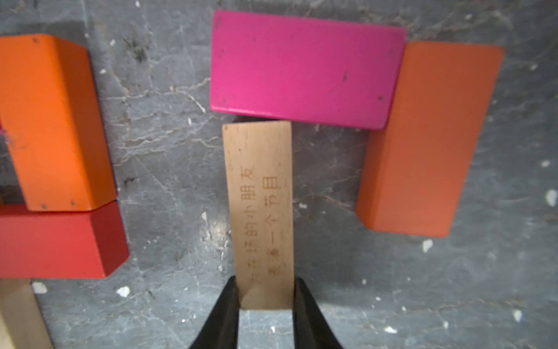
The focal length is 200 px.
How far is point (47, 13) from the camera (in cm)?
7.9
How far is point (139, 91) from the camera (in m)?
0.08
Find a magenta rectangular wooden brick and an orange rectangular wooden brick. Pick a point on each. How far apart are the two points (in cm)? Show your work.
Magenta rectangular wooden brick: at (297, 69), depth ~ 6.5 cm
Orange rectangular wooden brick: at (419, 153), depth ~ 7.0 cm
Difference in the image plane ~ 5.1 cm
Depth difference = 7.0 - 6.5 = 0.5 cm
Total distance = sqrt(difference in the image plane**2 + depth difference**2) = sqrt(5.1**2 + 0.5**2) = 5.1 cm
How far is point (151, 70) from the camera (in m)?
0.08
